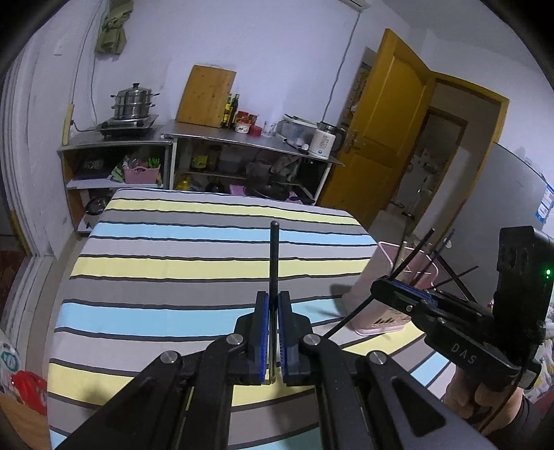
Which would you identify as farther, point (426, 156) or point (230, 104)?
point (426, 156)

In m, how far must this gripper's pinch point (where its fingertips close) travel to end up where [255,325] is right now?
0.043

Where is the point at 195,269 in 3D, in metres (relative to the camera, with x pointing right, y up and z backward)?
(-0.135, -0.047, -0.349)

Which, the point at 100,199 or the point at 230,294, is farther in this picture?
the point at 100,199

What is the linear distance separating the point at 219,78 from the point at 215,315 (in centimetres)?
148.4

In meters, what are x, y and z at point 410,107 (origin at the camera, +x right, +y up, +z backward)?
(1.186, 1.171, -1.288)

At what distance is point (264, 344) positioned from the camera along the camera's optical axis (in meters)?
0.079

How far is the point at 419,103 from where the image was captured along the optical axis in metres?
1.270

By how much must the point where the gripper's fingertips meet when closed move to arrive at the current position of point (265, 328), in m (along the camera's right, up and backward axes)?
(-0.004, -0.004, 0.042)

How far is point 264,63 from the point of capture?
113.2cm

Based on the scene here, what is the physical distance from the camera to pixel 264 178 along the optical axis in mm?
1533

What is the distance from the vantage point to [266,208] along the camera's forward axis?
0.586 m

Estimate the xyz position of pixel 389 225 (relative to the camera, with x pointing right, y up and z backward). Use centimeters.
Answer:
(171.0, 24.4, -281.9)

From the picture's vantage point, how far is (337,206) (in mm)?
1788

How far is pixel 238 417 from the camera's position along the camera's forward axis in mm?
187

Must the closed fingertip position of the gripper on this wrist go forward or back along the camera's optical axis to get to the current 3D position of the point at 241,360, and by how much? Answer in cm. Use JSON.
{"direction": "back", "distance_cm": 5.7}

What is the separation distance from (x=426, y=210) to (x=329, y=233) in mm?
2827

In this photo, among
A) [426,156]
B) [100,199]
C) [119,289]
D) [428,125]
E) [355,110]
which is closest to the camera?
[119,289]

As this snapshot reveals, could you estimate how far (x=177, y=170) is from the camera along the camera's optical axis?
1.310m

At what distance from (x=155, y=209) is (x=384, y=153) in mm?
1814

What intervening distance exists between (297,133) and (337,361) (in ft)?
5.142

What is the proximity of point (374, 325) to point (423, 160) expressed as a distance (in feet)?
13.126

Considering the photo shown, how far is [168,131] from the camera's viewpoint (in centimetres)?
94.6

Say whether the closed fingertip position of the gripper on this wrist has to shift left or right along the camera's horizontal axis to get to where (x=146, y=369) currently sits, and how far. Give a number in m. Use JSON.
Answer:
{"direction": "left", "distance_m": 0.045}

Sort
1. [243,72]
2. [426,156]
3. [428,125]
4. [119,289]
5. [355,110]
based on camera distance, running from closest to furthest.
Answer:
1. [119,289]
2. [243,72]
3. [355,110]
4. [428,125]
5. [426,156]

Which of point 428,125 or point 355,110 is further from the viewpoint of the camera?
point 428,125

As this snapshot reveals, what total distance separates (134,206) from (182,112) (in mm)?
1140
